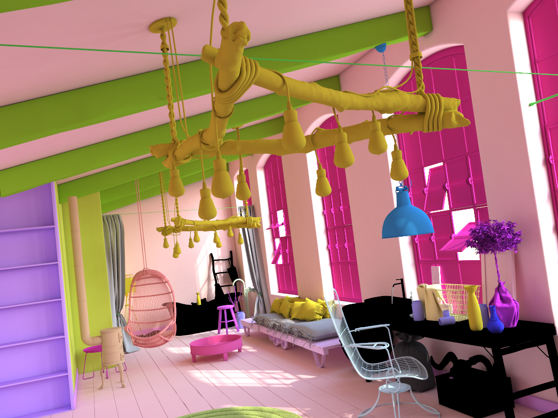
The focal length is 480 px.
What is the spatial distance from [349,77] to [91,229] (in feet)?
16.6

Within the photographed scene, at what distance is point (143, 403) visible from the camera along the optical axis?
6.03 m

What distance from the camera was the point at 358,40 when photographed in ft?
15.8

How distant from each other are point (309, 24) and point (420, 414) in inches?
149

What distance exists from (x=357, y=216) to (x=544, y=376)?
128 inches

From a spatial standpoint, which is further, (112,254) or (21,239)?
(112,254)

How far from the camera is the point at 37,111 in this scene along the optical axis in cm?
368

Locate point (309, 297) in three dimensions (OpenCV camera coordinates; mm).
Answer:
(547, 1510, 8737)

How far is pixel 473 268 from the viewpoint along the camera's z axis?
5.25 m

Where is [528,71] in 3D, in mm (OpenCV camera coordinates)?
(2239, -1291, 4340)

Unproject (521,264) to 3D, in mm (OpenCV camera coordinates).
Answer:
(2208, 453, 4406)

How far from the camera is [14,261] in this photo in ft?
20.4

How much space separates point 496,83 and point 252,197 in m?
7.23

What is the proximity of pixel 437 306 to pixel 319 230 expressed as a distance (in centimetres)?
356

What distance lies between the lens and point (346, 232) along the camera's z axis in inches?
303

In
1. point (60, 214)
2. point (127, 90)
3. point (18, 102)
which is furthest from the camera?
point (60, 214)

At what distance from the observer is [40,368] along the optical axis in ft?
20.3

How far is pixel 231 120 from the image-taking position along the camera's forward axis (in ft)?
21.0

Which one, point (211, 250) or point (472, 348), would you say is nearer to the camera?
point (472, 348)

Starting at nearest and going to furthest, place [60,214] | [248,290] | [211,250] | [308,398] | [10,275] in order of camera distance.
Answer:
[308,398] → [10,275] → [60,214] → [248,290] → [211,250]

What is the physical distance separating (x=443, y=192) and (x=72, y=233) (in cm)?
511

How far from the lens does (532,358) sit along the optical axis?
438cm

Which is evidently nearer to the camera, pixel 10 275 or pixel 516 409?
pixel 516 409
